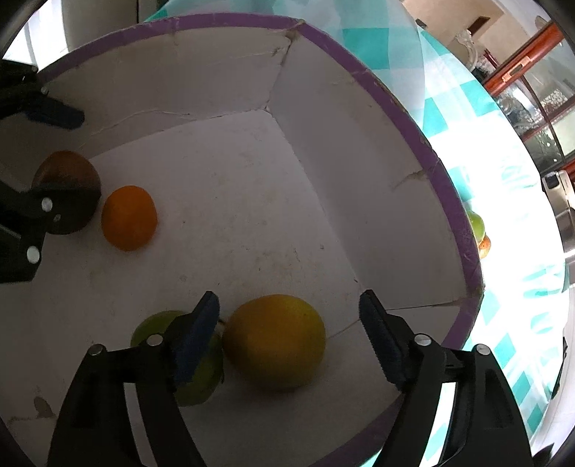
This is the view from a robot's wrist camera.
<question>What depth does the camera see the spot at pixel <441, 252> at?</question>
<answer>I'd say 118 millimeters.</answer>
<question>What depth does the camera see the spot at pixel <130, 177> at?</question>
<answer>I'd say 161 millimeters.</answer>
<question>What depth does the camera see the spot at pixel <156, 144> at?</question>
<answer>I'd say 178 millimeters.</answer>
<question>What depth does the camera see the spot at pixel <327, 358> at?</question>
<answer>I'd say 141 millimeters.</answer>
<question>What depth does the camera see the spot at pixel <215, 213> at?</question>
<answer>I'd say 176 millimeters.</answer>
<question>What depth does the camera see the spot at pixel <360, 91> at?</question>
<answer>I'd say 132 millimeters.</answer>
